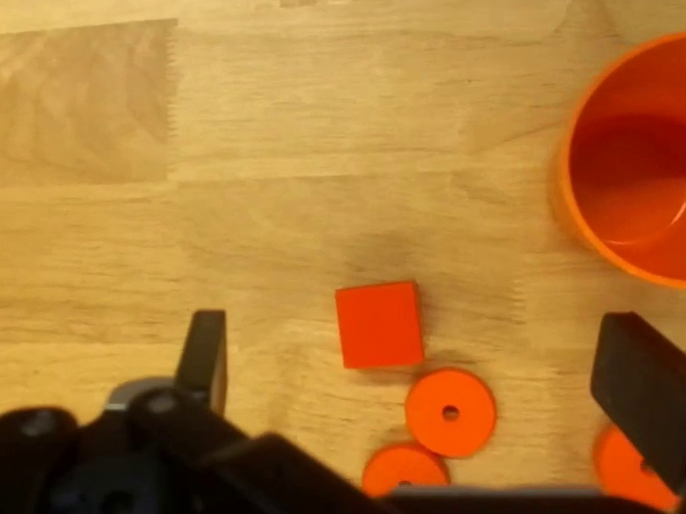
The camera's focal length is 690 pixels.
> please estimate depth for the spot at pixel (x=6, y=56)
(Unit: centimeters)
32.8 cm, roughly.
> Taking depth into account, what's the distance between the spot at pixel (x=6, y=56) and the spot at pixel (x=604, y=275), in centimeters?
About 29.5 cm, straight-line.
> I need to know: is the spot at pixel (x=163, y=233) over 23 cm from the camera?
yes
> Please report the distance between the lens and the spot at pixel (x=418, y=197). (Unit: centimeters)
It's roughly 30.6 cm from the lens.
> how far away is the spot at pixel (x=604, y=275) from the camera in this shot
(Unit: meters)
About 0.298 m from the camera.
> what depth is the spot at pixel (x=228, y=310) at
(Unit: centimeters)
31.5 cm or so.
